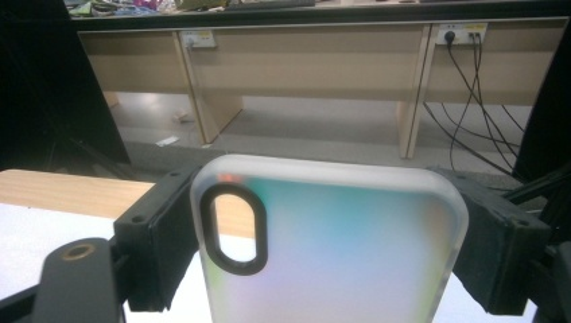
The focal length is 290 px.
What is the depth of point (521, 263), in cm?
7.0
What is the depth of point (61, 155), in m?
1.357
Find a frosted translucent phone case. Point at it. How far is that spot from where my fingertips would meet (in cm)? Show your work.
Where the fingertips would meet: pixel (308, 178), depth ≈ 11.2 cm
Frosted translucent phone case: pixel (361, 232), depth ≈ 7.6 cm
Ahead = object depth - fingertip depth = 7.6 - 11.2 = -3.6 cm
Right of the fingertips ≈ 1.1 cm
Down from the fingertips ≈ 1.2 cm
Straight-line distance = √(ahead² + right² + down²) = √((-3.6)² + 1.1² + 1.2²) = 4.0 cm
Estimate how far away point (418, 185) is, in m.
0.070
